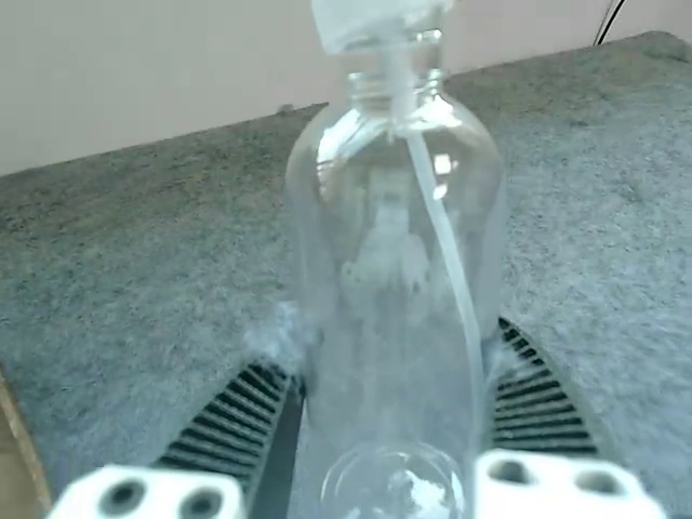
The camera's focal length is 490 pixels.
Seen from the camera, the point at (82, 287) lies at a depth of 0.273 meters.
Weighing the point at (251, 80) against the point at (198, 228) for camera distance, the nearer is the point at (198, 228).
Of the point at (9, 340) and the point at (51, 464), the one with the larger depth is the point at (9, 340).
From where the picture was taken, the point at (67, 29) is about 0.313 meters away.
